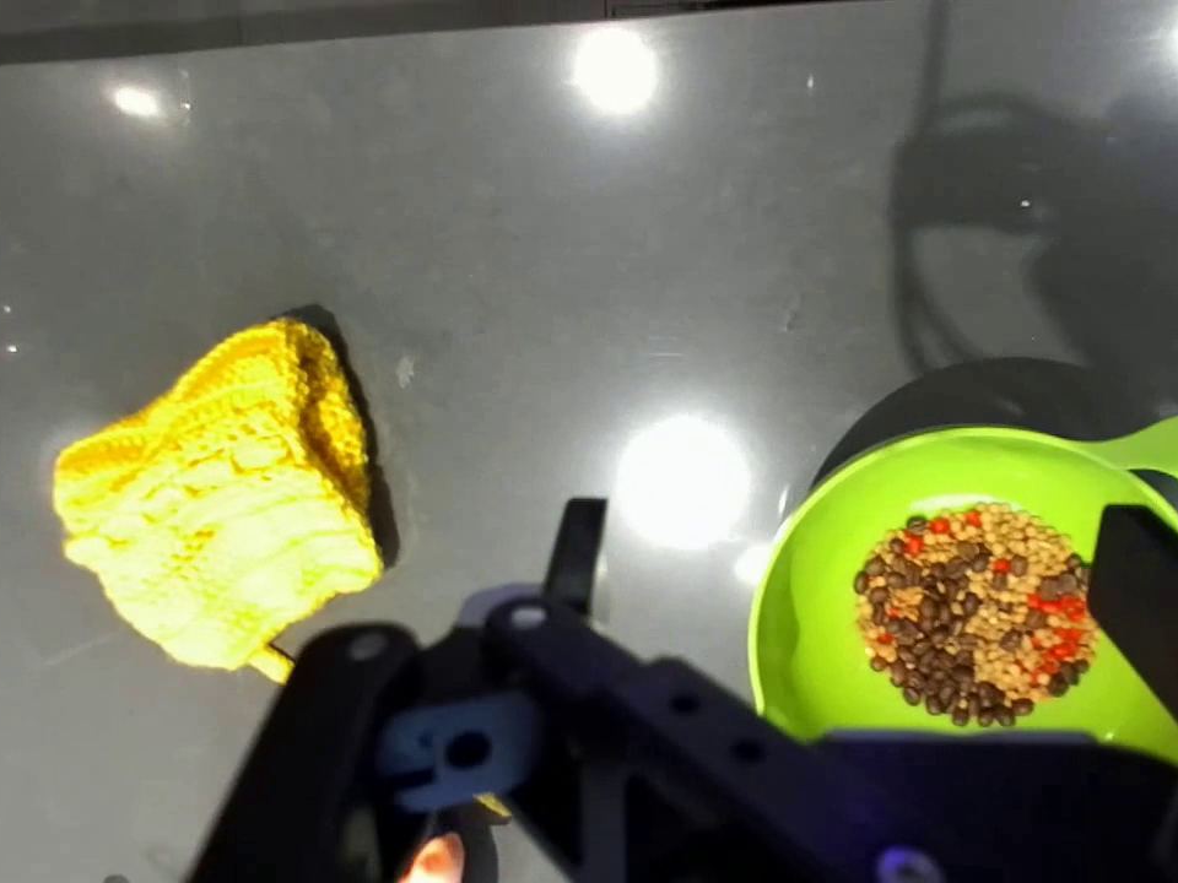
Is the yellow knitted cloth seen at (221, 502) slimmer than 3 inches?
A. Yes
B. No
B
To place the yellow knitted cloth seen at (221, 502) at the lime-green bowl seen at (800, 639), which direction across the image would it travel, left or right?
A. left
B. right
B
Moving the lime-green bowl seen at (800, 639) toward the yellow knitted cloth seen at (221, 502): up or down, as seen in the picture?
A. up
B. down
A
